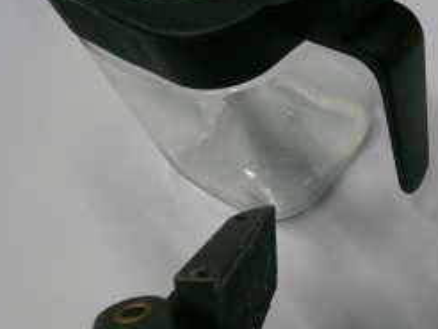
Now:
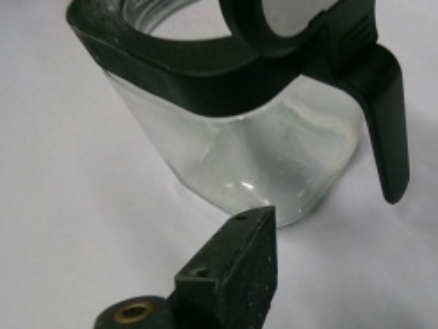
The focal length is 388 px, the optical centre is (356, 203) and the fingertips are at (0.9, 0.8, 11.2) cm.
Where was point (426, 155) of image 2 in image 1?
out of view
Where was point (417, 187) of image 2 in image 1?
[436, 175]
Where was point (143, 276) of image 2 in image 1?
[135, 272]
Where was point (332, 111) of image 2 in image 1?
[340, 90]
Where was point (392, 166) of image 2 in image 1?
[410, 149]
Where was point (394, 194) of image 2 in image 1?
[411, 183]
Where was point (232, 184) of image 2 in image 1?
[231, 170]
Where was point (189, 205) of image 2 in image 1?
[184, 194]
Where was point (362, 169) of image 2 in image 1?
[374, 156]
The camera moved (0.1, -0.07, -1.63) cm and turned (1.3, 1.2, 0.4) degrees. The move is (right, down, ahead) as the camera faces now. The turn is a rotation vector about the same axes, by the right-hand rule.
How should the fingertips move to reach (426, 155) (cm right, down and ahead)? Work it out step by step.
In image 1: out of view, so can't triangulate
Depth ≈ 17.6 cm
Right of the camera = (x - centre x) * depth / focal length = (426 - 356) * 17.6 / 388 = 3.2 cm
Down from the camera = (y - centre y) * depth / focal length = (155 - 203) * 17.6 / 388 = -2.2 cm
Offset = (right, down, depth) - fingertips = (3.2, -2.2, 17.6) - (0.9, 0.8, 11.2) = (2.3, -3.0, 6.4) cm
Between the fingers? no
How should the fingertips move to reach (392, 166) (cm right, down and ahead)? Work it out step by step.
In image 1: (410, 149)
Lens distortion: small
Without the rotation = (410, 149) rotated by (-1.3, -1.2, -0.4) degrees = (401, 158)
Parallax in x = 401 - 392 = 9 px, too small to triangulate
Depth ≈ 12.9 cm
Right of the camera = (x - centre x) * depth / focal length = (392 - 356) * 12.9 / 388 = 1.2 cm
Down from the camera = (y - centre y) * depth / focal length = (166 - 203) * 12.9 / 388 = -1.2 cm
Offset = (right, down, depth) - fingertips = (1.2, -1.2, 12.9) - (0.9, 0.8, 11.2) = (0.3, -2.0, 1.7) cm
Between the fingers? no
